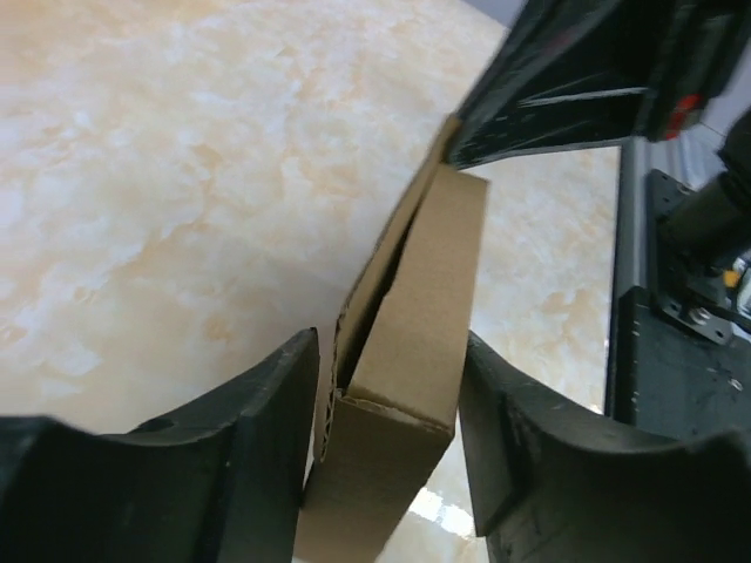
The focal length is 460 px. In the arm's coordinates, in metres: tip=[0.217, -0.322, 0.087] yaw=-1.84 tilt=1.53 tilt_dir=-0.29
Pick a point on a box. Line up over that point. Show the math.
Box: pixel (417, 294)
Spot straight below the gripper: (384, 341)
Gap right in the image ≈ -0.001 m
Gap up in the image ≈ -0.002 m
Image right, in the arm's axes = (cos(yaw), sin(yaw)) = (cos(-1.84), sin(-1.84)) = (-0.266, -0.964)
Image up, in the arm's axes = (-sin(yaw), cos(yaw)) = (0.964, -0.266)
Move = gap right × image right + gap up × image up = -0.001 × (-0.266, -0.964) + (-0.002) × (0.964, -0.266) = (-0.002, 0.001) m
Goal = tip + move = (0.217, -0.322) + (-0.002, 0.001) = (0.215, -0.321) m
Distance to move = √((-0.002)² + 0.001²) = 0.002 m
Lined up to begin with (within 0.02 m)? 0.002 < 0.02, so yes
